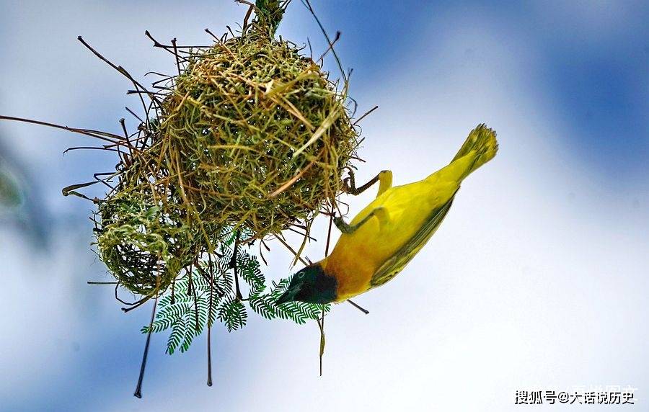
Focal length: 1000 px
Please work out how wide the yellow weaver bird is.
49 mm

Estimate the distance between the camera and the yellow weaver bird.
479 mm

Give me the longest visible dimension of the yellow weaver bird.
133 mm

